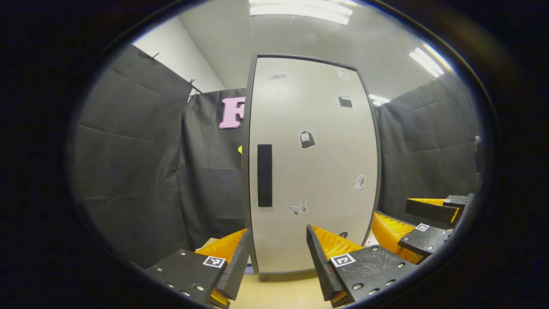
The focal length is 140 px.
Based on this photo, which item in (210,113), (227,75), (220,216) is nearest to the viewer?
(220,216)

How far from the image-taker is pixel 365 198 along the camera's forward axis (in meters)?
0.319

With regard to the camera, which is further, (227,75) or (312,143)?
(227,75)

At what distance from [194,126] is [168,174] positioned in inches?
18.96

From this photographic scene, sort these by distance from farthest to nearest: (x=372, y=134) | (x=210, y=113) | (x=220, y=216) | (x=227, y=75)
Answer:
(x=227, y=75), (x=210, y=113), (x=220, y=216), (x=372, y=134)

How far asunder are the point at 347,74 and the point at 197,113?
1.161 metres

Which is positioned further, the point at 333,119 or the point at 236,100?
the point at 236,100

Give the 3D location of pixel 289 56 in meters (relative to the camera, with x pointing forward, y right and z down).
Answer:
(0.352, 0.052, -0.386)

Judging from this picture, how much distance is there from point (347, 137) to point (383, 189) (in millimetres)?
886

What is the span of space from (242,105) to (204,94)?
46.0 centimetres

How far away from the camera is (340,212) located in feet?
1.026

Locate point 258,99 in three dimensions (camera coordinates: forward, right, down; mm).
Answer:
(325, -40, -165)

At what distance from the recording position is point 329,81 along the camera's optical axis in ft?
1.110

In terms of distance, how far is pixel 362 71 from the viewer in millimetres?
1497

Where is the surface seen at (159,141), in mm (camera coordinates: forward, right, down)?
(722, -817, -119)

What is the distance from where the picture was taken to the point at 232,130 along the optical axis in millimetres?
1042

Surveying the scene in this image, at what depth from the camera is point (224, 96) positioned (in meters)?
1.115

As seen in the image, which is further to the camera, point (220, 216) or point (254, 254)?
point (220, 216)

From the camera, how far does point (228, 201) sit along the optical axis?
0.881 m

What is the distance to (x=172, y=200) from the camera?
753 mm

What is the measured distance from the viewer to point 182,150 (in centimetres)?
92.2

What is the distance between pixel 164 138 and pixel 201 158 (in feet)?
1.142

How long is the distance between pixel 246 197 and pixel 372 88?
2.923 meters
